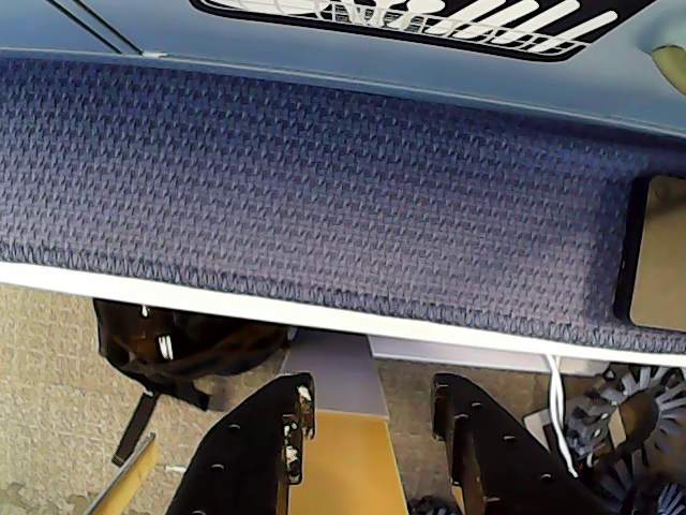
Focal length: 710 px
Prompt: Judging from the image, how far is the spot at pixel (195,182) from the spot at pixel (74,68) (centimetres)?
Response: ~6.3 cm

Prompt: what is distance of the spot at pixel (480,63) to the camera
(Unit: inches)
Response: ~8.9 in

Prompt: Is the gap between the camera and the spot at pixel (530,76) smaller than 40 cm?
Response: Yes

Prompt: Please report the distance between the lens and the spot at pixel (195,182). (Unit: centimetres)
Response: ~26.6 cm

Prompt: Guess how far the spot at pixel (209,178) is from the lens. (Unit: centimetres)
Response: ~26.6 cm

